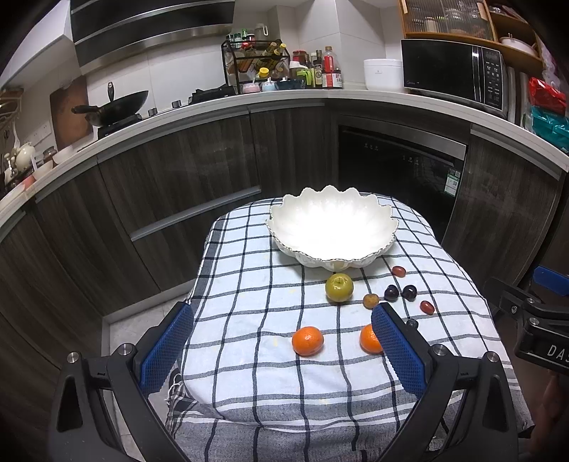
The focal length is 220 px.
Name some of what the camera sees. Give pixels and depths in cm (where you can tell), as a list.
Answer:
- checked cloth (249, 284): 40.5 cm
- green apple (339, 287): 33.5 cm
- wok (114, 107)
- empty white scalloped bowl (333, 227): 52.2 cm

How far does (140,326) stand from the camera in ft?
2.81

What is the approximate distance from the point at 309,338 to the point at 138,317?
103.1cm

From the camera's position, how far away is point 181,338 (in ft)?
0.29

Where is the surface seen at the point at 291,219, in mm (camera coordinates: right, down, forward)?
(23, -56, 528)

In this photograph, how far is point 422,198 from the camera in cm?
64.8

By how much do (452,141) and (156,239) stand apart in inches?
43.36

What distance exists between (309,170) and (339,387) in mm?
917

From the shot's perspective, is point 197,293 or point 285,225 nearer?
point 197,293

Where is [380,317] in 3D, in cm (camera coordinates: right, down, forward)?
(4.9, 3.8, 9.6)

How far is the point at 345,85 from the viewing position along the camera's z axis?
2.833 feet

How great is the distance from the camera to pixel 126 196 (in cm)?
63.5

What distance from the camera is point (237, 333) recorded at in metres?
0.32

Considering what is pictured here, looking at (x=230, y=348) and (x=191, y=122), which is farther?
(x=191, y=122)

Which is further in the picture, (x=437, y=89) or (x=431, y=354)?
(x=437, y=89)

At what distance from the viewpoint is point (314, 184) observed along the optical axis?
1.04 metres

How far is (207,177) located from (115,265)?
54.4cm

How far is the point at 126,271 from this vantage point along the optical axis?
30.21 inches
